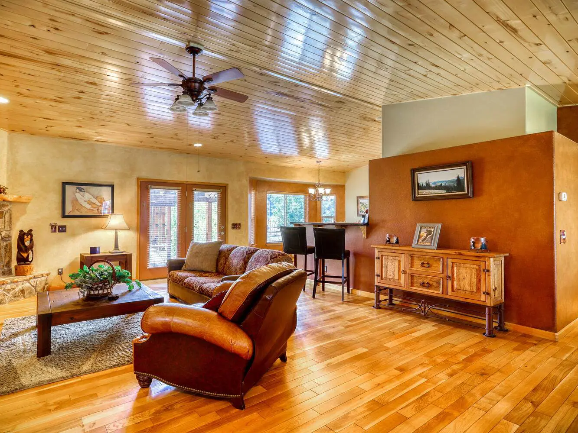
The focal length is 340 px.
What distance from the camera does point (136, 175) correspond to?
6.27m

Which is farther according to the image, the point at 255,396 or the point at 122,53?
the point at 122,53

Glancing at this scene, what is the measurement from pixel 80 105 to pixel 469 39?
14.1 feet

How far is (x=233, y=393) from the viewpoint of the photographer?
2.10 metres

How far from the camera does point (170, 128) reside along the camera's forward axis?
17.0ft

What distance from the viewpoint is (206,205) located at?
7.12 m

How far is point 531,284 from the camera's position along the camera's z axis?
3570 millimetres

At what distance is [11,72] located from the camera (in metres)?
3.23

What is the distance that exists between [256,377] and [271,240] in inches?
246

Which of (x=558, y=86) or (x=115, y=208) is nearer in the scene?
(x=558, y=86)

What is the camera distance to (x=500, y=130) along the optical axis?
4021 mm

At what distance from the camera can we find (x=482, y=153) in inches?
154

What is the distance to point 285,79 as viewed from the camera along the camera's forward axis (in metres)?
3.64

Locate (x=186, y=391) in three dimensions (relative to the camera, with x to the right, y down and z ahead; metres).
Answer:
(-0.72, 1.23, 2.35)

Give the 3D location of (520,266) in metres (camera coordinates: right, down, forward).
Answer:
(2.47, 0.54, 3.65)

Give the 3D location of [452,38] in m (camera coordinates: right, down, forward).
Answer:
(1.38, -1.51, 2.87)

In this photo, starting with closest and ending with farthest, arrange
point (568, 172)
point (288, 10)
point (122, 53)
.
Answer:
point (288, 10) → point (122, 53) → point (568, 172)

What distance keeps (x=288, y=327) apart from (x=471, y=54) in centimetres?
298

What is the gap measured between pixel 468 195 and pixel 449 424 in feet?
8.98

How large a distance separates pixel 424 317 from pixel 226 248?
2.76m

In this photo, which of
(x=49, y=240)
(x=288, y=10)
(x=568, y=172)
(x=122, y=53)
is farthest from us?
(x=49, y=240)

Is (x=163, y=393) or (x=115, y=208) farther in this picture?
(x=115, y=208)

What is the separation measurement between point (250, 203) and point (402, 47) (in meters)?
5.56
